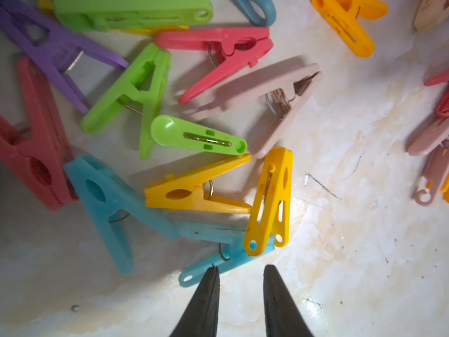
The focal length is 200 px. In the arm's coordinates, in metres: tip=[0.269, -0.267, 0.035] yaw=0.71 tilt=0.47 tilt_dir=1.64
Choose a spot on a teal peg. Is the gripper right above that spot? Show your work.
Teal peg: pixel (223, 264)
Spot straight below the gripper: (229, 262)
Error right in the picture ≈ -0.003 m
Error up in the picture ≈ -0.002 m
Picture right, in the arm's axes = (cos(yaw), sin(yaw)) = (cos(0.71), sin(0.71)) = (0.758, 0.652)
Picture up, in the arm's axes = (-sin(yaw), cos(yaw)) = (-0.652, 0.758)
Move = error right × picture right + error up × picture up = -0.003 × (0.758, 0.652) + (-0.002) × (-0.652, 0.758) = (-0.001, -0.003) m
Target = tip + move = (0.269, -0.267) + (-0.001, -0.003) = (0.268, -0.270) m
Distance to move = √((-0.001)² + (-0.003)²) = 0.003 m
Lined up (within 0.02 m)? 0.003 < 0.02, so yes
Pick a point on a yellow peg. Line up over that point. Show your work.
Yellow peg: pixel (271, 200)
Spot straight below the gripper: (229, 262)
Error right in the picture ≈ 0.020 m
Error up in the picture ≈ 0.034 m
Picture right, in the arm's axes = (cos(yaw), sin(yaw)) = (cos(0.71), sin(0.71)) = (0.758, 0.652)
Picture up, in the arm's axes = (-sin(yaw), cos(yaw)) = (-0.652, 0.758)
Move = error right × picture right + error up × picture up = 0.020 × (0.758, 0.652) + 0.034 × (-0.652, 0.758) = (-0.007, 0.039) m
Target = tip + move = (0.269, -0.267) + (-0.007, 0.039) = (0.262, -0.228) m
Distance to move = √((-0.007)² + 0.039²) = 0.040 m
Lined up to begin with (within 0.02 m)? 0.040 ≥ 0.02, so no
